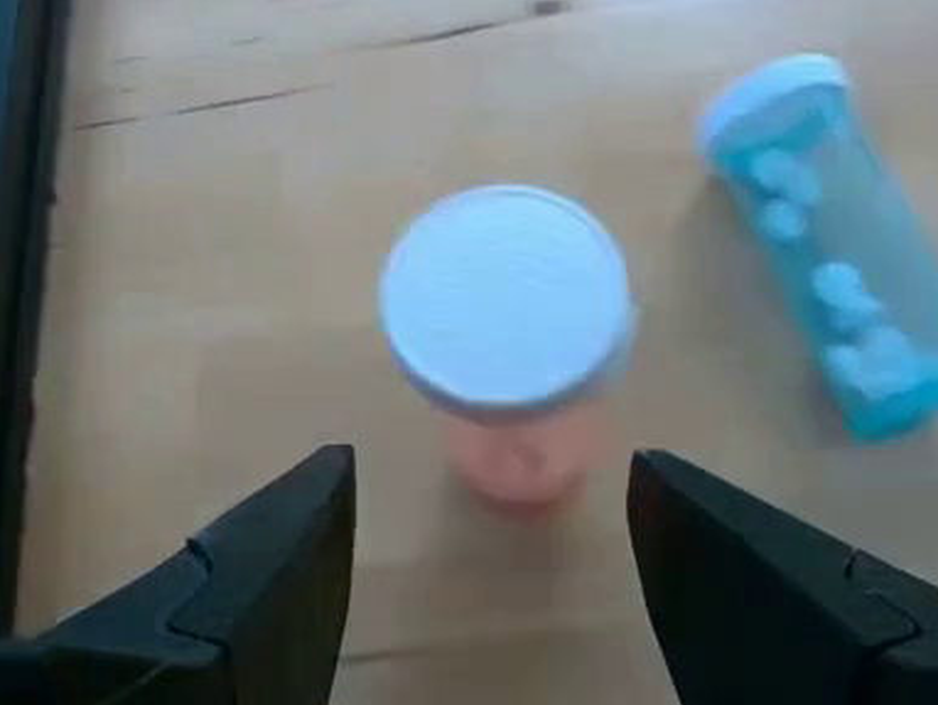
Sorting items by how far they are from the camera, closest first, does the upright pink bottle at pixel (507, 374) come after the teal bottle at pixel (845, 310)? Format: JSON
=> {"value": "no"}
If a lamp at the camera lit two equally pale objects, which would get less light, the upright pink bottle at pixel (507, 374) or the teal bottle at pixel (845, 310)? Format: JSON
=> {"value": "the teal bottle"}
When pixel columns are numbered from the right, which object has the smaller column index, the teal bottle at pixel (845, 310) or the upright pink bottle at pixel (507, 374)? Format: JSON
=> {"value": "the teal bottle"}
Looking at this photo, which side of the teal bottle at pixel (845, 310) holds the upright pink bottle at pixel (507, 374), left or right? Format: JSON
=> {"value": "left"}
